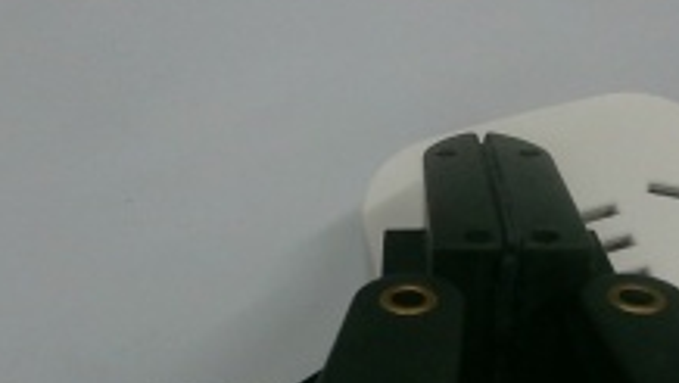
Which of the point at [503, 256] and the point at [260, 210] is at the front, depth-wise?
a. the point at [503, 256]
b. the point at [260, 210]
a
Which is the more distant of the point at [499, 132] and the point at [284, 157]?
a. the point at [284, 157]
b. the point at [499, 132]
a
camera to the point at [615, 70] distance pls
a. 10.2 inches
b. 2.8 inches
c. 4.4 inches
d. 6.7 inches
d
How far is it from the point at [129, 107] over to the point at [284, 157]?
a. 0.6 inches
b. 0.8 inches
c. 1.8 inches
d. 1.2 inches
c
